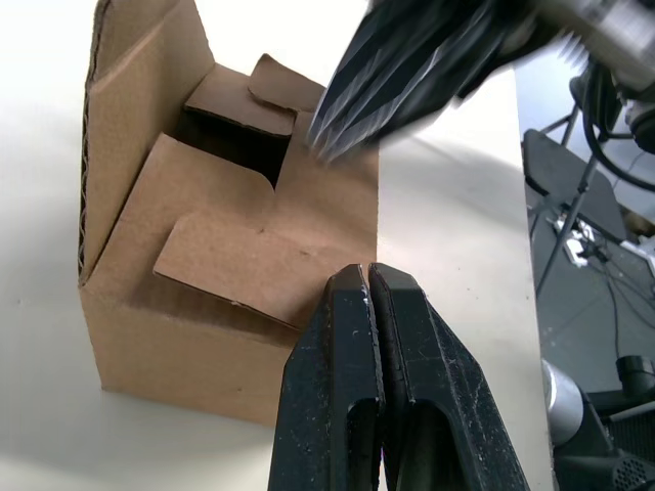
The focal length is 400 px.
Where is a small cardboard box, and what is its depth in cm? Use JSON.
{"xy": [217, 230], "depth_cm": 9.0}
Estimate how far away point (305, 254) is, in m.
0.10
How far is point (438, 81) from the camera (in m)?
0.10
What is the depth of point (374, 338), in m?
0.07
